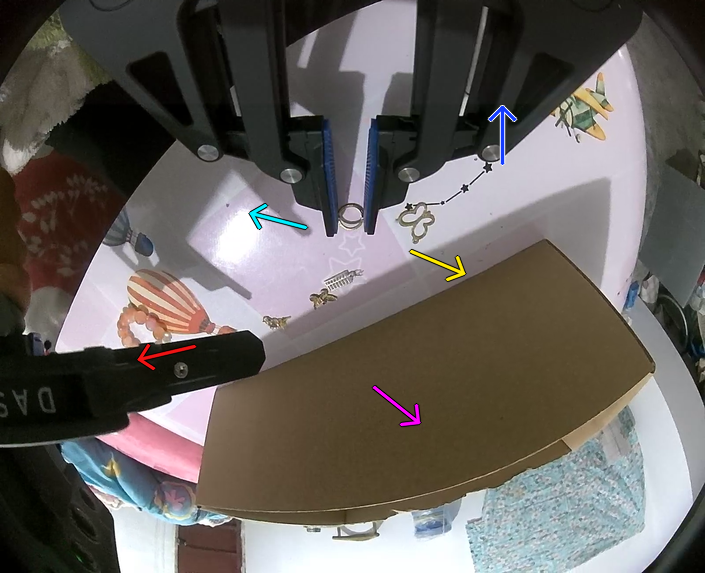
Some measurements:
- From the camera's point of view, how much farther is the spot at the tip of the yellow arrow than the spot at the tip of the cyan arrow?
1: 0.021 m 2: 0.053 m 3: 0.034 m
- 3
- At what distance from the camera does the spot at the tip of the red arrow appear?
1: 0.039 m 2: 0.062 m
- 2
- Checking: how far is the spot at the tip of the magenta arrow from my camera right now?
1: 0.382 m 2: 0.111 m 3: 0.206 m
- 2
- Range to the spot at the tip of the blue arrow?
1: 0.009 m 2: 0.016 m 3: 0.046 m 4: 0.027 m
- 3
